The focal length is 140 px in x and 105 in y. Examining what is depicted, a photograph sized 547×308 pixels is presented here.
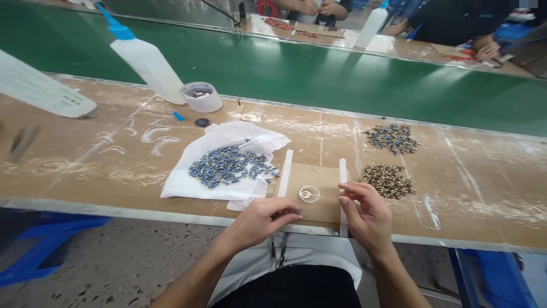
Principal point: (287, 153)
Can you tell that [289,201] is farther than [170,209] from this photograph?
No

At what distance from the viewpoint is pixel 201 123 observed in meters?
0.34

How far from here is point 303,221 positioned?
26.0 centimetres

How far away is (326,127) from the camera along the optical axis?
1.268 feet

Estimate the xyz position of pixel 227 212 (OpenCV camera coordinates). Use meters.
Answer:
(-0.112, 0.146, 0.253)

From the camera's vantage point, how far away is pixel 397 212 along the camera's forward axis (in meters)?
0.28

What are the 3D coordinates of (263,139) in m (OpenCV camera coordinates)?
(-0.053, -0.041, 0.298)

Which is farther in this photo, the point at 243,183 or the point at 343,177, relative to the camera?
the point at 343,177

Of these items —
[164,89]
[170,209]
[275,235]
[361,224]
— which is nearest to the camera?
[361,224]

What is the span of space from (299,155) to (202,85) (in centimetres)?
35.5

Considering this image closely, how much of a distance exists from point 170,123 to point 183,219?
0.30 metres

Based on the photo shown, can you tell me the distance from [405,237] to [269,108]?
0.51m

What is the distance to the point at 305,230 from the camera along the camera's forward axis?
251 mm

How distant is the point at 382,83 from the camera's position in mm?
1128

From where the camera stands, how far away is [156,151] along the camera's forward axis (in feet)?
0.99

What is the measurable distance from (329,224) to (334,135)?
0.919 feet

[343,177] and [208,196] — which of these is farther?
[343,177]

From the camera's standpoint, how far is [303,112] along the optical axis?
1.353 feet

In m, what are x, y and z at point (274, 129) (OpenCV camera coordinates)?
(-0.034, -0.086, 0.365)

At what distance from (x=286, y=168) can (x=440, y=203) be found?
36.8 cm

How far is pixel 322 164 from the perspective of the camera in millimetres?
326

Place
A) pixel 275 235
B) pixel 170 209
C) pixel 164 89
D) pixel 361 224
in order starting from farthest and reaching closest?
1. pixel 275 235
2. pixel 164 89
3. pixel 170 209
4. pixel 361 224

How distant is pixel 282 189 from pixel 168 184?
0.699 feet
